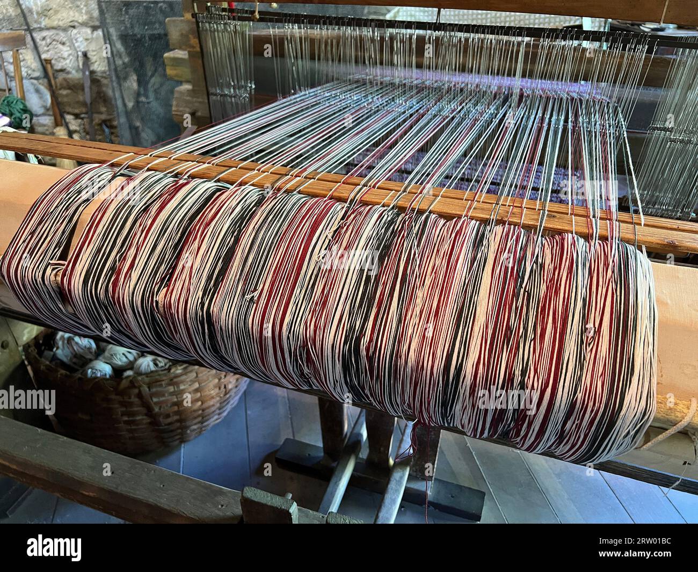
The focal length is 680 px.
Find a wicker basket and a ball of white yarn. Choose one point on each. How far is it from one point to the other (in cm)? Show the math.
Wicker basket: pixel (137, 403), depth: about 128.1 cm
Ball of white yarn: pixel (74, 349), depth: about 139.5 cm
Difference across the image: about 18.7 cm
Depth difference = 139.5 - 128.1 = 11.4 cm
Straight-line distance = sqrt(difference across the image^2 + depth difference^2) = sqrt(18.7^2 + 11.4^2) = 21.9 cm
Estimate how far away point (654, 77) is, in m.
1.049
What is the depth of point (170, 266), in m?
0.715
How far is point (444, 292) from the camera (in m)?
0.668
